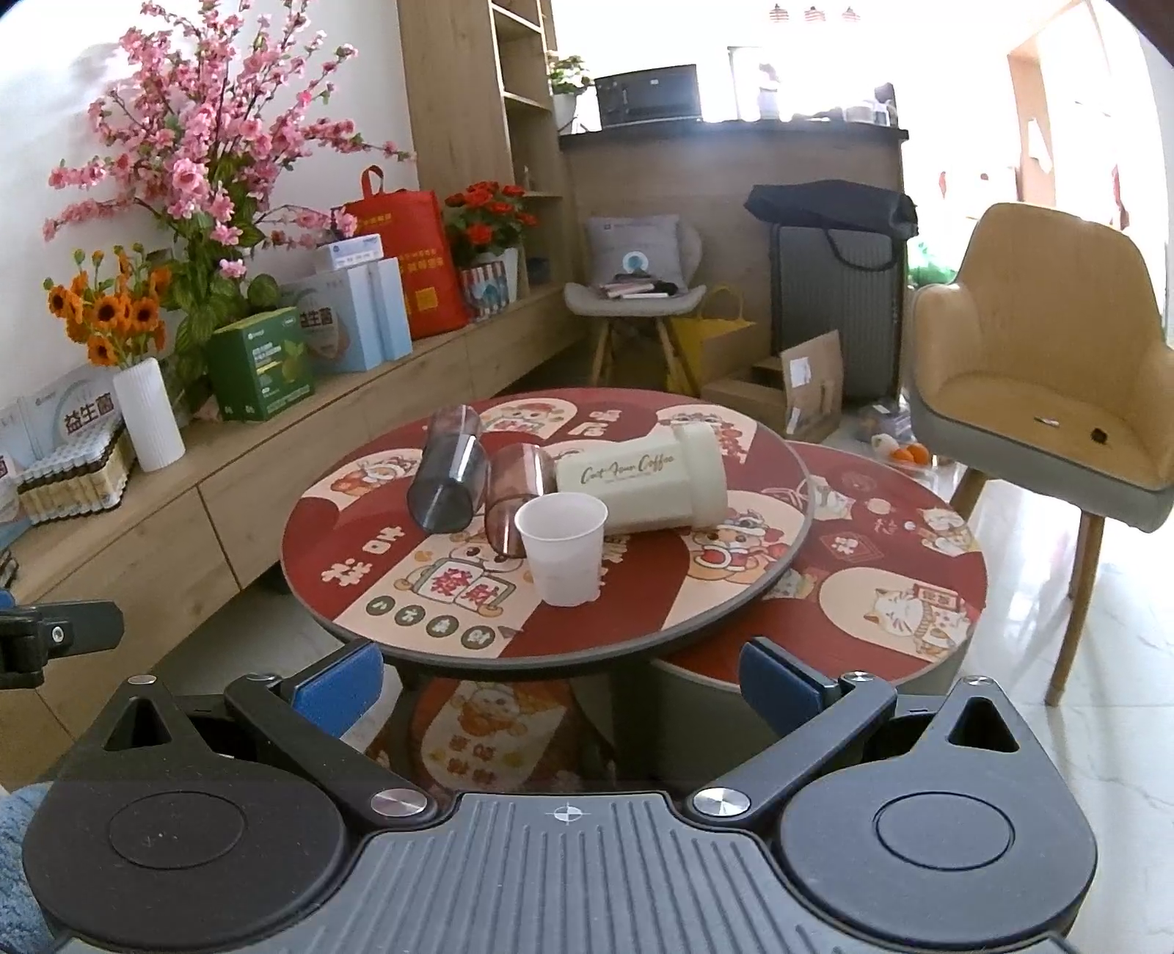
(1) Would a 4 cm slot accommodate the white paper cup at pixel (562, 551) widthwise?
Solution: no
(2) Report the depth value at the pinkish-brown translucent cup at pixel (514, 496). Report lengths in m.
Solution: Close to 0.429 m.
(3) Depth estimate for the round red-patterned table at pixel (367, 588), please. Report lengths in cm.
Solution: That's 43.8 cm.
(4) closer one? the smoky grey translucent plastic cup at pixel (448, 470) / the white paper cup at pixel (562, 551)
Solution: The white paper cup is closer.
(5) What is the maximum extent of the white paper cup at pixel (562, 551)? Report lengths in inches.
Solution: Estimated 3.3 in.
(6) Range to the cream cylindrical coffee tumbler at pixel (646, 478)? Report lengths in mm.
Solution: 427 mm, roughly.
